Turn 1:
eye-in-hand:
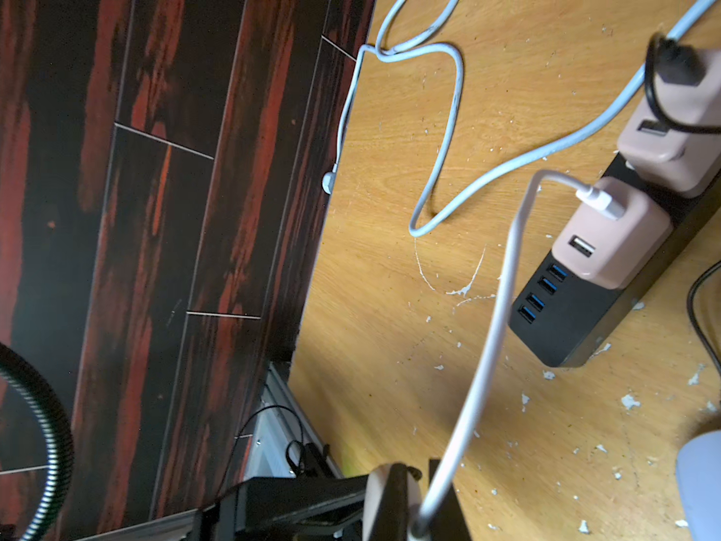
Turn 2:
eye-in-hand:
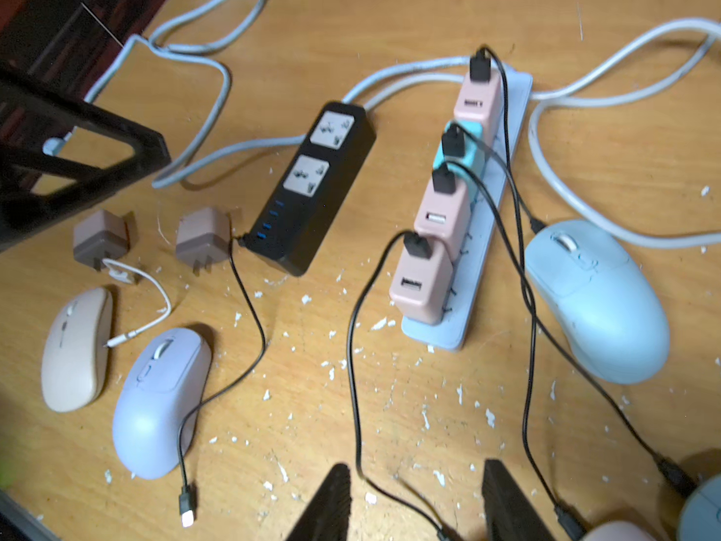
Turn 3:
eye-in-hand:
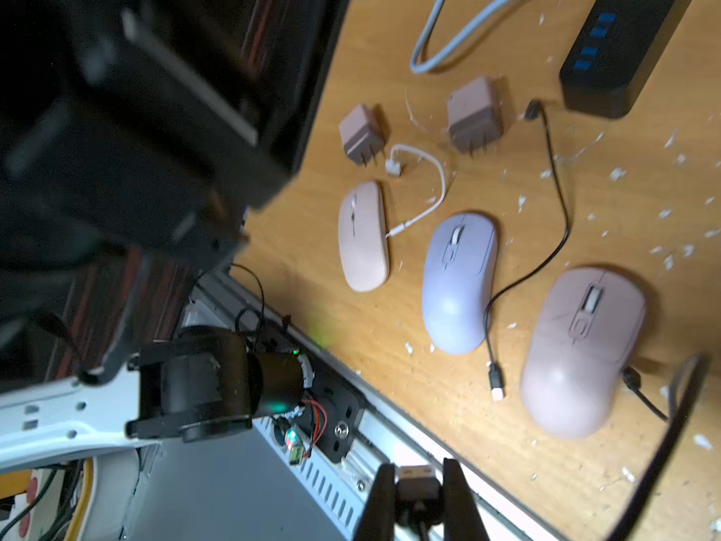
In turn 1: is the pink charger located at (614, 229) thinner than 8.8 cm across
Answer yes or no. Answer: Yes
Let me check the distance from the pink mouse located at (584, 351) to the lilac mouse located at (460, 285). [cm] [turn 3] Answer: 9.6 cm
